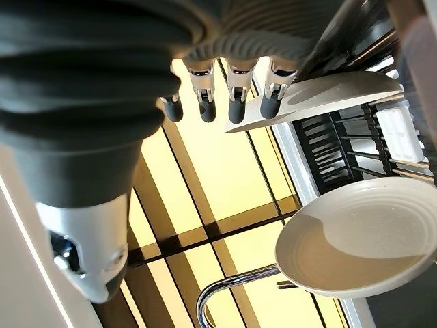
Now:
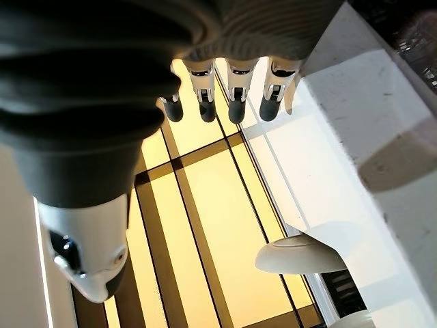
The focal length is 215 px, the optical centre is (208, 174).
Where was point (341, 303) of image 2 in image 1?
[323, 185]
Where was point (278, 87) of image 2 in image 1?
on the gripper
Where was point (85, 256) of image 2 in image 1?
on the gripper
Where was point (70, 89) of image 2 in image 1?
on the gripper
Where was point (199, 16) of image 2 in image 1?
on the gripper
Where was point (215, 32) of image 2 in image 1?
on the gripper
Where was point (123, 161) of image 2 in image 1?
on the gripper
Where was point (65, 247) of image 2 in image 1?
on the gripper
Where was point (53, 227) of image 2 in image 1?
on the gripper
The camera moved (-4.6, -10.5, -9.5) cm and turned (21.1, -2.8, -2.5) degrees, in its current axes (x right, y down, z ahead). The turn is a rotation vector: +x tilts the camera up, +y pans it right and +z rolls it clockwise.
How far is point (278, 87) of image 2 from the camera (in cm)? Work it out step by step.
In image 1: it moves with the camera, so can't triangulate
Estimated depth ≈ 11.8 cm
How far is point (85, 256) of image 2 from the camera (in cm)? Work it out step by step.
In image 1: it moves with the camera, so can't triangulate
Estimated depth ≈ 6.9 cm
